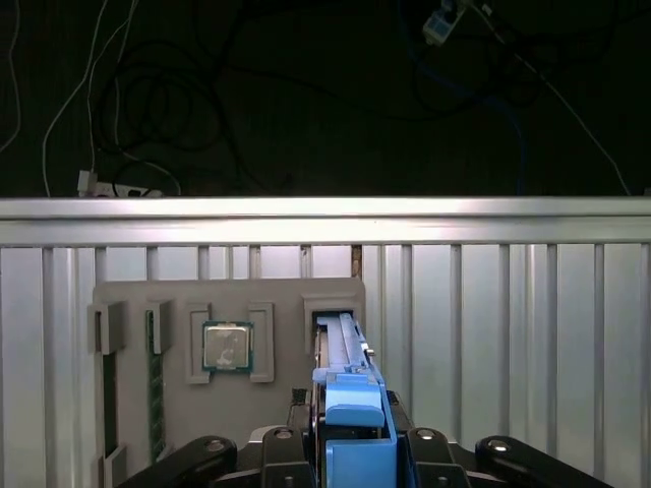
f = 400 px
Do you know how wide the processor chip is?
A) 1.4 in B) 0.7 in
A) 1.4 in
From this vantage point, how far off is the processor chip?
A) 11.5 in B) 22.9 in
A) 11.5 in
